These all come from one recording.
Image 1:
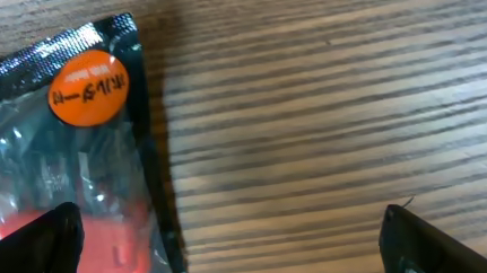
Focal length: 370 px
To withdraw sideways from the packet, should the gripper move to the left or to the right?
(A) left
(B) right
B
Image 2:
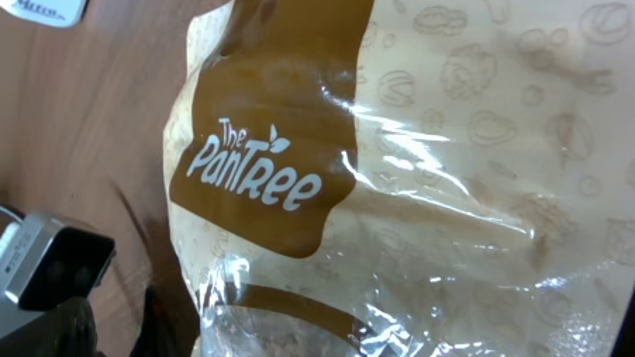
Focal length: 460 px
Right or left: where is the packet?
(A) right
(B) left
A
